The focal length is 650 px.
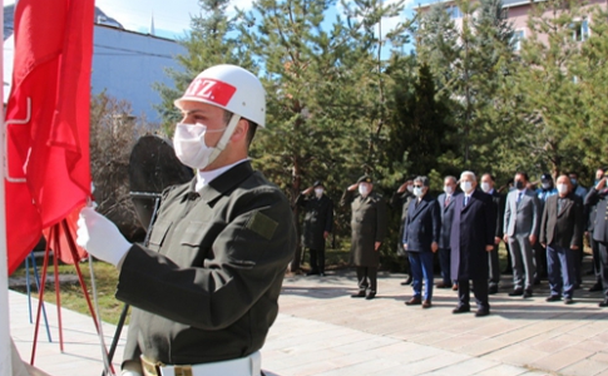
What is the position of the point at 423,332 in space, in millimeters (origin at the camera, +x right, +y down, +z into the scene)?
(1470, 1781, 8024)

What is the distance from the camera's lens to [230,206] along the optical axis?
2.28 meters

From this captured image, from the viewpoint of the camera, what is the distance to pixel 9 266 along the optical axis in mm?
2283

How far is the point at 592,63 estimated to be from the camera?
14557 millimetres

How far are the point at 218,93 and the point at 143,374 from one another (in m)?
1.11

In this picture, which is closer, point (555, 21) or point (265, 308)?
point (265, 308)

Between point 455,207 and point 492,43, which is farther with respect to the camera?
point 492,43

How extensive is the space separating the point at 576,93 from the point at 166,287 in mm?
13578

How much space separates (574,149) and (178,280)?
1624 centimetres

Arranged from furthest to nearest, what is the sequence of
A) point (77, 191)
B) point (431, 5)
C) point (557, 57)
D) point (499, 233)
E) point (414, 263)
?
point (431, 5)
point (557, 57)
point (499, 233)
point (414, 263)
point (77, 191)

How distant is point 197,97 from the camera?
2455mm

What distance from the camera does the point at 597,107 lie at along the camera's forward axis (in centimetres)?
1139

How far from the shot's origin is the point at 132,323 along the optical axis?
2.62 m

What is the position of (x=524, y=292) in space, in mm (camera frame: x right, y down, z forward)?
(3617, 1714, 10570)

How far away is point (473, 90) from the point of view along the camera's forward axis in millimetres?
13822

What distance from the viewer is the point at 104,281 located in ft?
40.9

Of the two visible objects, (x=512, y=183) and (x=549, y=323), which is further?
(x=512, y=183)

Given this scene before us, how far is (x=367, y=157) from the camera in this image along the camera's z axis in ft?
44.6

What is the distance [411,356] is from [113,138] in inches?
509

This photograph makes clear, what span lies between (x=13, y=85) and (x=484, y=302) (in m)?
7.92

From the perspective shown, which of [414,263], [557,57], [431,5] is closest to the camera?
[414,263]

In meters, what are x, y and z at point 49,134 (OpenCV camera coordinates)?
(-0.87, -0.18, 2.27)

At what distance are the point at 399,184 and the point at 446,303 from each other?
3520 mm
